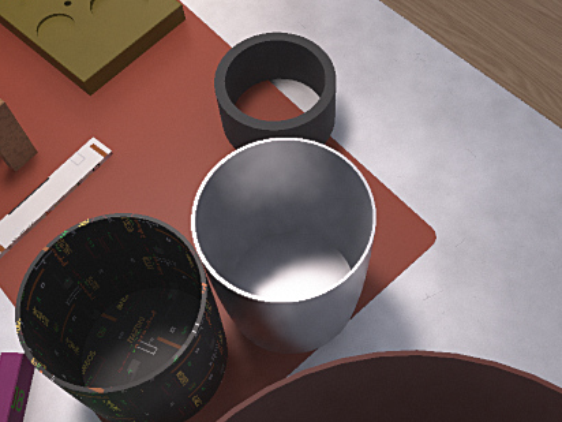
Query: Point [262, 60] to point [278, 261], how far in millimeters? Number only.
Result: 167
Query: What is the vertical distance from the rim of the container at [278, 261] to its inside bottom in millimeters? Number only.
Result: 115
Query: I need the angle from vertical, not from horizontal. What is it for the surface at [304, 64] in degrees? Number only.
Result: 0
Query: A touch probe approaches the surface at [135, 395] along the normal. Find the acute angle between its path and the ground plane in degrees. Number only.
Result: 0
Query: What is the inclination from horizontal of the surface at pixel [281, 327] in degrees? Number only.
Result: 88
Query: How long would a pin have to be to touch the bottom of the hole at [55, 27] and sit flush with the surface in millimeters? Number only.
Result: 3
